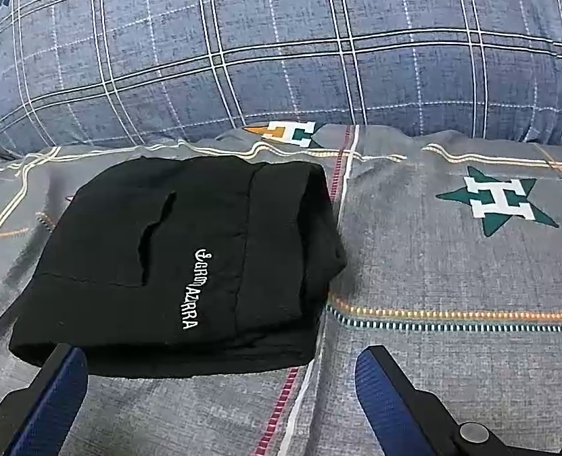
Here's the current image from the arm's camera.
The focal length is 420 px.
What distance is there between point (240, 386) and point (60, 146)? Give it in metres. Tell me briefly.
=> The actual distance between point (240, 386) and point (60, 146) is close to 0.509 metres.
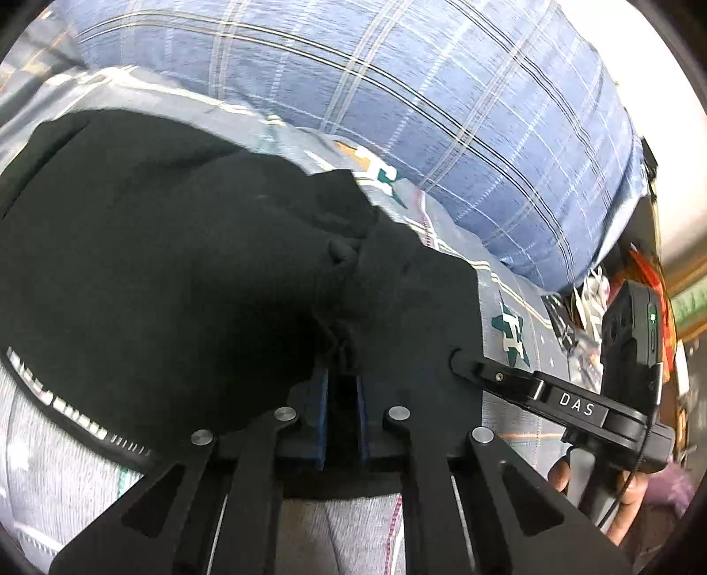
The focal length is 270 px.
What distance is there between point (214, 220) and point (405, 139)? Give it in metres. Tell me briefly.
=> The actual distance between point (214, 220) and point (405, 139) is close to 0.266 metres.
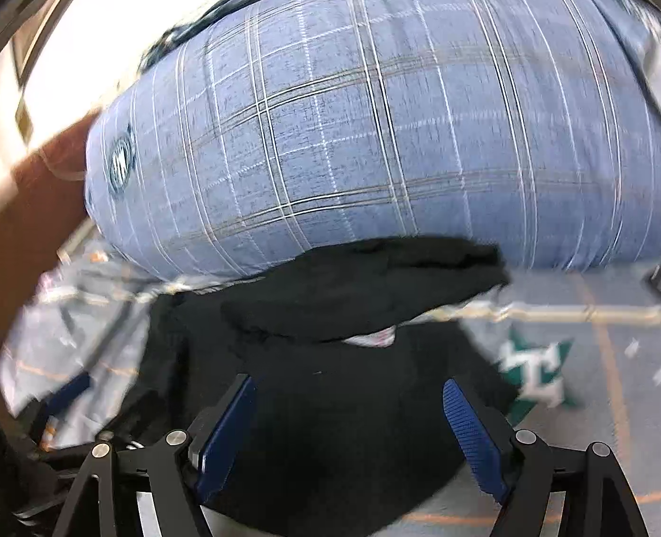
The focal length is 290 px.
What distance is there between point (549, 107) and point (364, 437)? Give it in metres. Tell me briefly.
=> The actual distance between point (549, 107) and point (364, 437) is close to 0.394 metres.
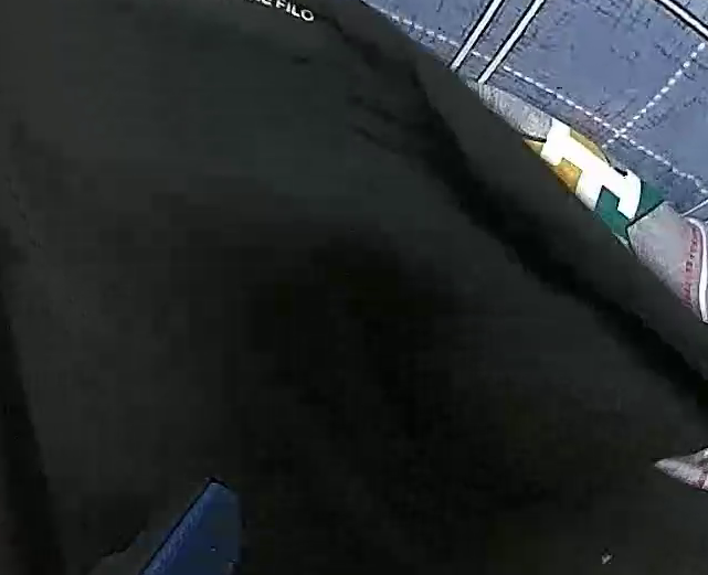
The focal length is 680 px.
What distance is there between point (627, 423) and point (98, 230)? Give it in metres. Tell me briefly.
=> The actual distance between point (627, 423) and point (98, 230) is close to 0.186 metres.
